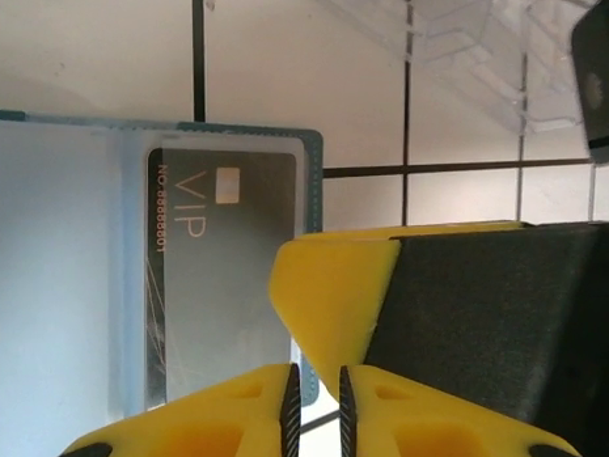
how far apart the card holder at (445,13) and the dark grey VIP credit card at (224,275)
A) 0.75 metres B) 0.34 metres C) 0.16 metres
C
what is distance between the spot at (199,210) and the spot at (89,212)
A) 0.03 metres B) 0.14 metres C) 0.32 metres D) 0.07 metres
A
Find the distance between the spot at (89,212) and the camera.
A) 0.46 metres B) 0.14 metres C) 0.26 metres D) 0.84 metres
B
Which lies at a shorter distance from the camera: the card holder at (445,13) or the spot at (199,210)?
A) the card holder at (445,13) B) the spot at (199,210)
B
